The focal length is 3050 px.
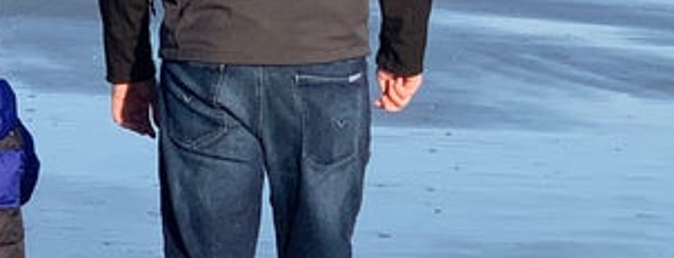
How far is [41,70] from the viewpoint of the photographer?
1459 cm

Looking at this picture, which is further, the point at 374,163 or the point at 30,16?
the point at 30,16

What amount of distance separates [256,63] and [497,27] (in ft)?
40.5

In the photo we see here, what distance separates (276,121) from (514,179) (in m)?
5.82

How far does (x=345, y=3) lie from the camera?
19.0ft

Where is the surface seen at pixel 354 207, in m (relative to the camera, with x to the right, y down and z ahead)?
(0.03, 0.15, 5.88)

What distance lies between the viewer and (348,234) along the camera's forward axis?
19.3ft

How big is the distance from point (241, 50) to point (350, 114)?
0.82 ft

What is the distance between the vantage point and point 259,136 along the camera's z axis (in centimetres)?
577

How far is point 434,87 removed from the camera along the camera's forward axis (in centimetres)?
1449

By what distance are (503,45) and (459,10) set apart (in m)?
2.32

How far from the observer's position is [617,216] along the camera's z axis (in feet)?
35.0

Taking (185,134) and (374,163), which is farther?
(374,163)

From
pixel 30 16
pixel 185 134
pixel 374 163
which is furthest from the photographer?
pixel 30 16

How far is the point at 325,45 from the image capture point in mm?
5753

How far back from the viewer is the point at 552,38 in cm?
1748

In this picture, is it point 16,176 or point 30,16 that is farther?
point 30,16

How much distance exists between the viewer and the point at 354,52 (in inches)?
229

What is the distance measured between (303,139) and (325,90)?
0.33 feet

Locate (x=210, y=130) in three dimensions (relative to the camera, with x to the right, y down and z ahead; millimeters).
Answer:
(-239, 2, 5754)

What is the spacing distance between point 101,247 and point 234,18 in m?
3.89

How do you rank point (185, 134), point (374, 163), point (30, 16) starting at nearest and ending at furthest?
point (185, 134), point (374, 163), point (30, 16)

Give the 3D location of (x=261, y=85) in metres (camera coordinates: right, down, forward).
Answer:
(-0.14, -0.08, 5.71)
